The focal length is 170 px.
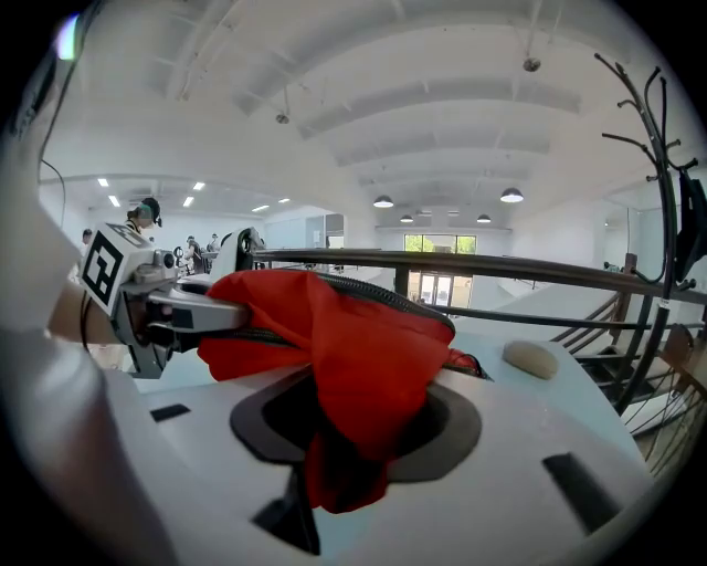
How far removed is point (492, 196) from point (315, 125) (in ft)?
19.531

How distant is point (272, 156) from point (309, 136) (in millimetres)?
1054

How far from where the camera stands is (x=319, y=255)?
0.933 metres

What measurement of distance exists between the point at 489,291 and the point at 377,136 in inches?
278.40

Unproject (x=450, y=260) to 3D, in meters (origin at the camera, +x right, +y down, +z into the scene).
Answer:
(0.376, -0.073, 0.603)

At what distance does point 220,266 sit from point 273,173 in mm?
3371

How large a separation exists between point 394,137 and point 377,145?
21.15 inches

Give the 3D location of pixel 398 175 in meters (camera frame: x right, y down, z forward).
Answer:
(1.429, -3.377, 4.843)

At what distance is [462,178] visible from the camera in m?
4.175

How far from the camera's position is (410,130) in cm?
294.4

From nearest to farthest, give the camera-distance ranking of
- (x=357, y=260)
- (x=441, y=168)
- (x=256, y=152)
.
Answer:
(x=357, y=260) → (x=256, y=152) → (x=441, y=168)

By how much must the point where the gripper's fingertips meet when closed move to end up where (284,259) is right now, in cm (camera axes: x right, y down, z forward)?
(-46.6, -18.7, 97.4)

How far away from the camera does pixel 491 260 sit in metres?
0.526

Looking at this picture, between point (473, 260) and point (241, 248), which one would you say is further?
point (241, 248)

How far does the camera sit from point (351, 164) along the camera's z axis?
14.455 ft

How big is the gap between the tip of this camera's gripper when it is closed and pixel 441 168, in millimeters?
5743

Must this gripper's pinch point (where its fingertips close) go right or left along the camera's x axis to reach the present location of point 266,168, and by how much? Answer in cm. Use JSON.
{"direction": "left", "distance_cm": 186.9}

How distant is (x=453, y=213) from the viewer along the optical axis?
558.9 centimetres

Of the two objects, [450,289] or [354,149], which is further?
[450,289]

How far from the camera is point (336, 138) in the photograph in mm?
3400

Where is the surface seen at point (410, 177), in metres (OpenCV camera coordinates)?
(1.834, -3.323, 4.833)

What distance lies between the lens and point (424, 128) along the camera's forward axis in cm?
279.0

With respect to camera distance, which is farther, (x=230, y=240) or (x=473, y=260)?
(x=230, y=240)

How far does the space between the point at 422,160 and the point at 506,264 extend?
4.890 meters

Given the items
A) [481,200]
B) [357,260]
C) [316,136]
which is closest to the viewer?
[357,260]

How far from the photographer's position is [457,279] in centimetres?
698.6
